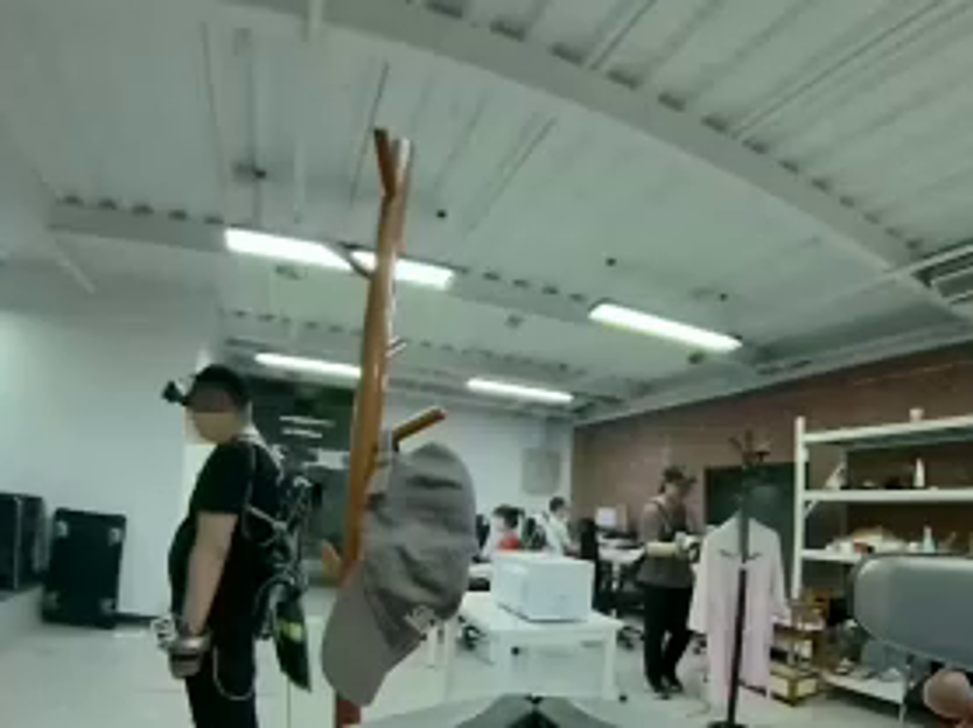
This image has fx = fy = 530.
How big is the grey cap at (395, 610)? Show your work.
Physical size ≈ 28.3 cm
Edges: (366, 701), (447, 448)
Size in pixels = √((447 - 366)² + (701 - 448)²) = 266 px
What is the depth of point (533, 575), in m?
2.150
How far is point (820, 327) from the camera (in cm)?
383.7
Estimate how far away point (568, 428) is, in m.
5.424
